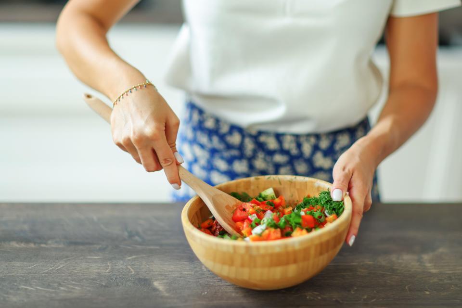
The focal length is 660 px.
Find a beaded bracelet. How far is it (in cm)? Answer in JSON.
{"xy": [131, 89], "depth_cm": 98.1}
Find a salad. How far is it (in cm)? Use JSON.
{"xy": [275, 216], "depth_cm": 91.5}
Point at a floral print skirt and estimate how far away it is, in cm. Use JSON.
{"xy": [257, 151], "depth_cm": 128.4}
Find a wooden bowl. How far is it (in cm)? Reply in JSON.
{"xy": [266, 253], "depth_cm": 82.4}
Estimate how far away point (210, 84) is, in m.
1.241
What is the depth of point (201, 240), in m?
0.850
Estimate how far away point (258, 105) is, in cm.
124.0
